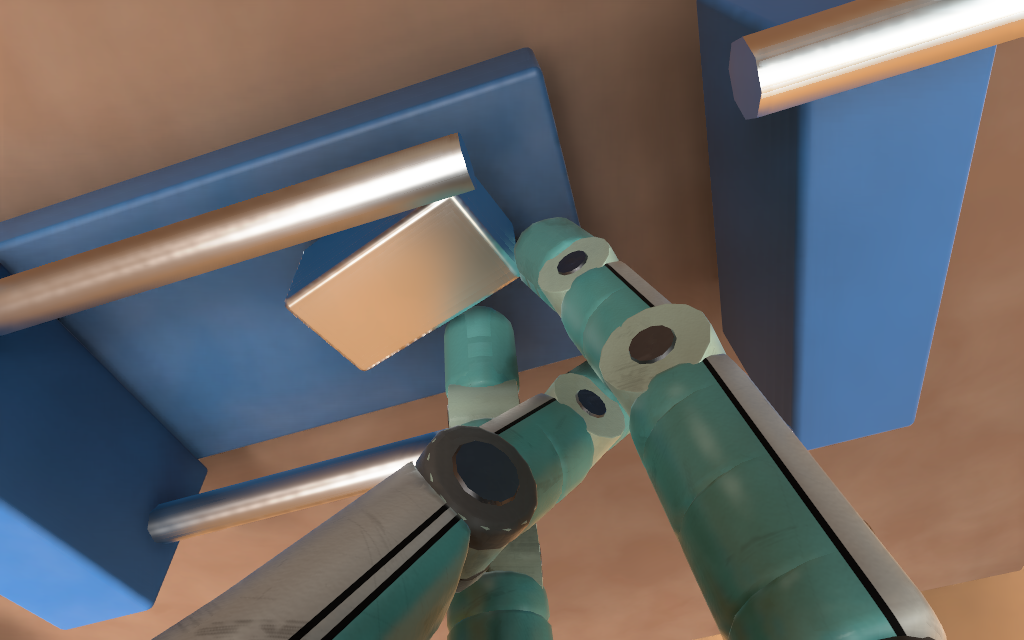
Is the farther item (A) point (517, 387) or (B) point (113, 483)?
(B) point (113, 483)

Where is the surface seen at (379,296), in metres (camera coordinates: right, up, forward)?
(-0.031, 0.005, 0.135)

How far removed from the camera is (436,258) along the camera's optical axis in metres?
0.130

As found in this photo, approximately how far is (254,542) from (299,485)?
5.22 inches

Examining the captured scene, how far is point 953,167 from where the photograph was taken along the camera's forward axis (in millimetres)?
100

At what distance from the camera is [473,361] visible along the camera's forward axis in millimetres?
138

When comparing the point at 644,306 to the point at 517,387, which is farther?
the point at 517,387

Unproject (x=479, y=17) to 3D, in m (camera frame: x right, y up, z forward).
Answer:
(-0.008, 0.075, 0.144)

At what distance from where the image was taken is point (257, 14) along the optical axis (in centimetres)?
14.0

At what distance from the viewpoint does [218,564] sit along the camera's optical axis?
27.9cm

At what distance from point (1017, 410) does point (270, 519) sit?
33.6 cm

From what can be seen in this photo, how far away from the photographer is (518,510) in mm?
80

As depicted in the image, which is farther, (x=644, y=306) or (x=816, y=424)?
(x=816, y=424)

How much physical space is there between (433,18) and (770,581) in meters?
0.140

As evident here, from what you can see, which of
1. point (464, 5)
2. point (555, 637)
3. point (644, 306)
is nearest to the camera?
point (644, 306)

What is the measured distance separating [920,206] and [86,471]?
204mm

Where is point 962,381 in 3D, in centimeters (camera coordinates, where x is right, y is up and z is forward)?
(18.8, -2.6, 24.3)

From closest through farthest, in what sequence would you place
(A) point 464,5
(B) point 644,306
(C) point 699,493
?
(C) point 699,493, (B) point 644,306, (A) point 464,5

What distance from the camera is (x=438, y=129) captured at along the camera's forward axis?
13.8 centimetres

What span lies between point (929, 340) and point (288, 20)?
0.539 feet

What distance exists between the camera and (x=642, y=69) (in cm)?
15.5

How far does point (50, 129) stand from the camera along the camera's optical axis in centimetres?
15.2

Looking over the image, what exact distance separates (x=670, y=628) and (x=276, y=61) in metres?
0.370
